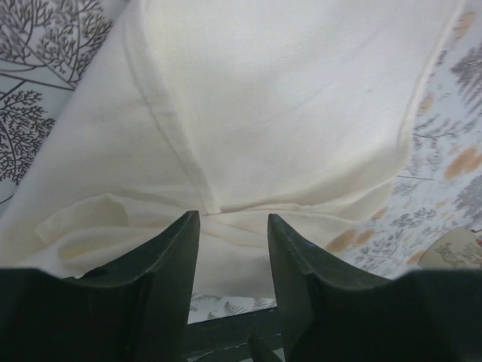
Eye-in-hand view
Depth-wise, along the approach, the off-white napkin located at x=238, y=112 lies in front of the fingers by five centimetres.
